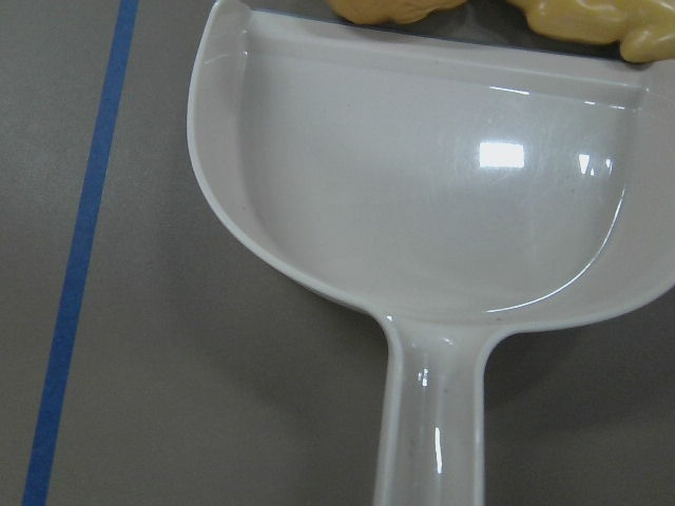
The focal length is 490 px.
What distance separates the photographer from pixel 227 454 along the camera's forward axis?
211 mm

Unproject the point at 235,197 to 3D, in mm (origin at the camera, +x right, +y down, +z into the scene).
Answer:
(-49, -28, 233)

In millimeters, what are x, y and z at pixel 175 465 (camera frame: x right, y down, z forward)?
(-69, 90, 209)

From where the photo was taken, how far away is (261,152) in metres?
0.244

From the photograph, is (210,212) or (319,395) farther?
(210,212)

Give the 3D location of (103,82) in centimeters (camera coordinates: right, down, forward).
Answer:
(-12.1, -9.0, 25.4)

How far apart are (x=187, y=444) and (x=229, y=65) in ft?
0.598

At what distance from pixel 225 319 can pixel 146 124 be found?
10.9cm

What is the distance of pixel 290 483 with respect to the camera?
0.684 ft

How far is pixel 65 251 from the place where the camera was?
0.232 metres

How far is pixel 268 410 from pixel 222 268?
68 mm

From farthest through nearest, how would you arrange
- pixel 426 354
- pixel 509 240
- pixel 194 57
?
1. pixel 194 57
2. pixel 509 240
3. pixel 426 354

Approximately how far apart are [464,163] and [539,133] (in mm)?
43

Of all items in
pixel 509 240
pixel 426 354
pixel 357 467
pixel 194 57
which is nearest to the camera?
pixel 426 354

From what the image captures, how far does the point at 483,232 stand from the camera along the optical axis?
236 mm

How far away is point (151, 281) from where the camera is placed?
22.9 cm

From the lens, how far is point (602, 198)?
242 mm

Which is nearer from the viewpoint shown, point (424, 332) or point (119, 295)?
point (424, 332)

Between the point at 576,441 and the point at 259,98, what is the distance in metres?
0.220

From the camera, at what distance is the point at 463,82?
0.256 metres

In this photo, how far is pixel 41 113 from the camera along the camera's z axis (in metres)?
0.249

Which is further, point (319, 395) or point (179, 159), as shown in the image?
point (179, 159)

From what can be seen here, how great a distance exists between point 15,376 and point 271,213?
135mm
